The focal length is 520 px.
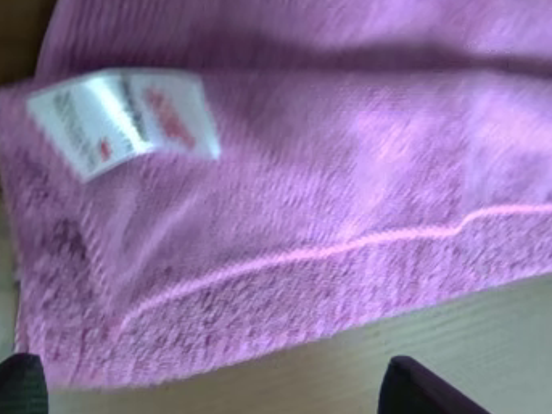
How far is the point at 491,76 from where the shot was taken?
192 millimetres

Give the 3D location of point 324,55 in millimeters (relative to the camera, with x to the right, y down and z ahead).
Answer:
(14, -44, 155)

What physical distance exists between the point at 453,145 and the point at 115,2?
0.117 metres

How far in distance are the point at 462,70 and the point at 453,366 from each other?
5.75 inches

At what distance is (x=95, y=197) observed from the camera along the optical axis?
0.116m

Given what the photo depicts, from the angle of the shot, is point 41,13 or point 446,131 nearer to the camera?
point 41,13

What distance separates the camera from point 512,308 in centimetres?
28.3

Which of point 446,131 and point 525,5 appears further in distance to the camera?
point 525,5

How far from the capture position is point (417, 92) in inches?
6.50

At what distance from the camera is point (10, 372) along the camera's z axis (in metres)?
0.078

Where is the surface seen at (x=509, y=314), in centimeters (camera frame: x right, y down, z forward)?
(11.7, 5.5, 28.3)

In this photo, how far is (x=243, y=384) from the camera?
0.599ft

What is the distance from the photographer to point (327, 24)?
153mm

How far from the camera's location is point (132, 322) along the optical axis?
13.3cm

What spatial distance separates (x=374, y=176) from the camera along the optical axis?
0.164 metres

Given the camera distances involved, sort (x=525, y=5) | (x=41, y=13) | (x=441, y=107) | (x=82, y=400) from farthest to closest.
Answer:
(x=525, y=5) → (x=441, y=107) → (x=82, y=400) → (x=41, y=13)

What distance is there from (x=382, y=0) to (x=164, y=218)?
95 mm

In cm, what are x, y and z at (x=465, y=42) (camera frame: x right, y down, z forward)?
(6.6, -5.8, 19.1)

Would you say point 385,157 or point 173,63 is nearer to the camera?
point 173,63

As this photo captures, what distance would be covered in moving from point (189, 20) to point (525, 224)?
180 millimetres

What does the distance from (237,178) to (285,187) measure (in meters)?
0.016

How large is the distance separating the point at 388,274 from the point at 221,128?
3.62 inches

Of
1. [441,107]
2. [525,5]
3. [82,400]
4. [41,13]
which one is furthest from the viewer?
[525,5]
